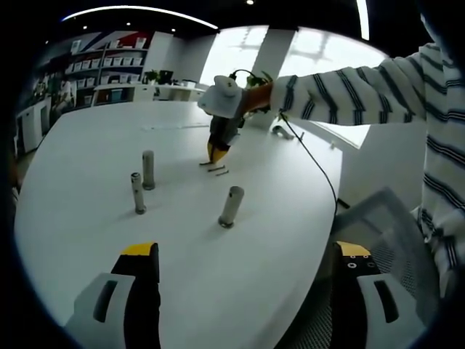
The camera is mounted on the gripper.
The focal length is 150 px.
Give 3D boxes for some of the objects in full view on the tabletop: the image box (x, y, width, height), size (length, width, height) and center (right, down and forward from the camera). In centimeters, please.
1. gray metal cylinder: [131, 172, 15, 42], [1.5, 1.0, 6.3], [-12.9, 2.8, 18.0] cm
2. gray metal cylinder: [218, 186, 26, 42], [1.8, 1.6, 6.6], [-0.3, 5.0, 20.9] cm

